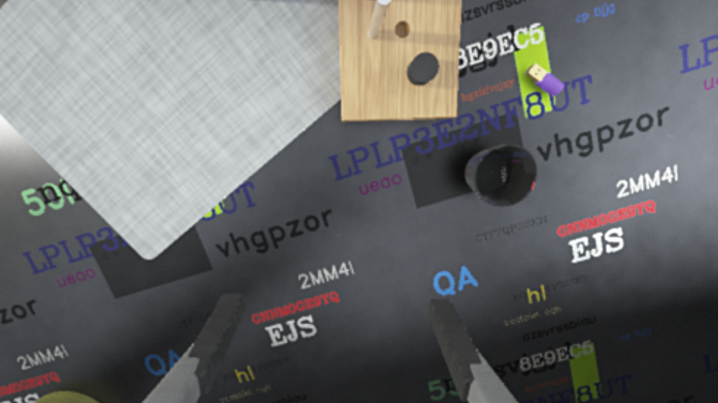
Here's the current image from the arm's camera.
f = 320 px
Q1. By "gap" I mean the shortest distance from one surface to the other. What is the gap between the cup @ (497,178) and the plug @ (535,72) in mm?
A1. 55 mm.

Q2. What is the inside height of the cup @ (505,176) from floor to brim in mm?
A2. 31 mm.

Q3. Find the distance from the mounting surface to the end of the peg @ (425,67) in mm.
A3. 16 mm.

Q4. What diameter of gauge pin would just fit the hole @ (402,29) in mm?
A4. 11 mm.

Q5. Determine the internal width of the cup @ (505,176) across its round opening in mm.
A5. 45 mm.

